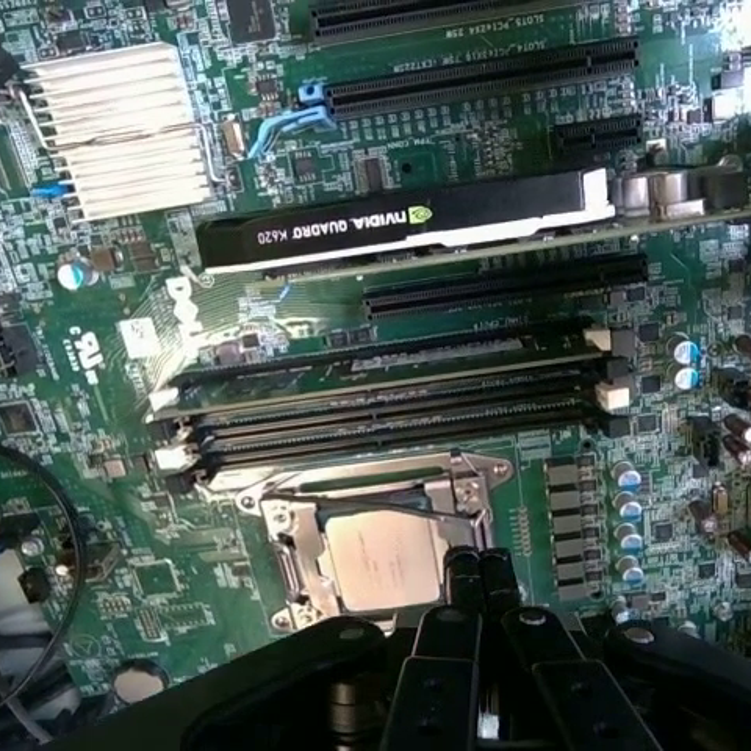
[INFO] 3D dist the metal-framed socket at (287, 540) to the cpu at (376, 559): 3.5 centimeters
[INFO] direct distance the finned heatsink at (118, 124)–the graphics card at (399, 227): 10.7 centimeters
[INFO] the finned heatsink measured width: 4.6 centimeters
